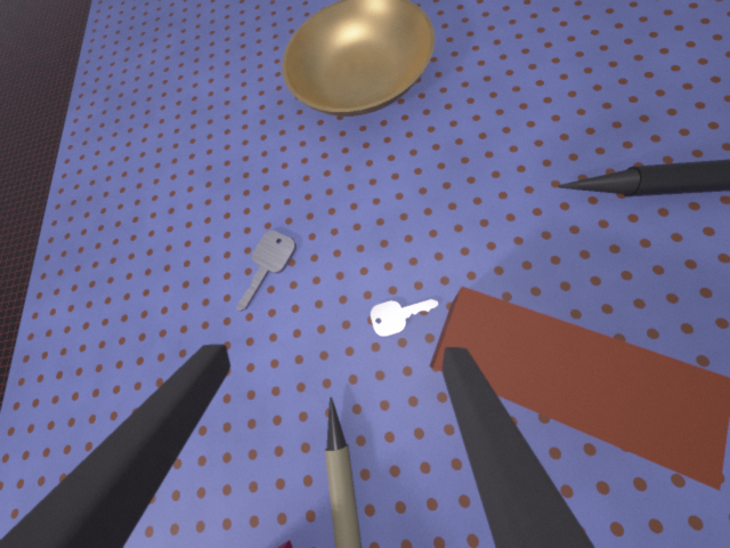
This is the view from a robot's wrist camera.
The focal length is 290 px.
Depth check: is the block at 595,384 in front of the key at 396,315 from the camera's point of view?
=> Yes
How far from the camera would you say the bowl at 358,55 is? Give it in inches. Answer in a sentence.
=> The bowl at 358,55 appears at a camera distance of 9.4in.
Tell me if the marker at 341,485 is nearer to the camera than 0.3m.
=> Yes
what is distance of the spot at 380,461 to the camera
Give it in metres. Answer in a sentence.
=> Along the camera's viewing axis, the spot at 380,461 is 0.157m out.
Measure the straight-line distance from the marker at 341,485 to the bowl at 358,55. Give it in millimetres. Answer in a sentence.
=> The marker at 341,485 and the bowl at 358,55 are 301mm apart.
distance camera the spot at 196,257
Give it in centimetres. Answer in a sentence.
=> Seen from the camera, the spot at 196,257 lies at a depth of 21.5cm.
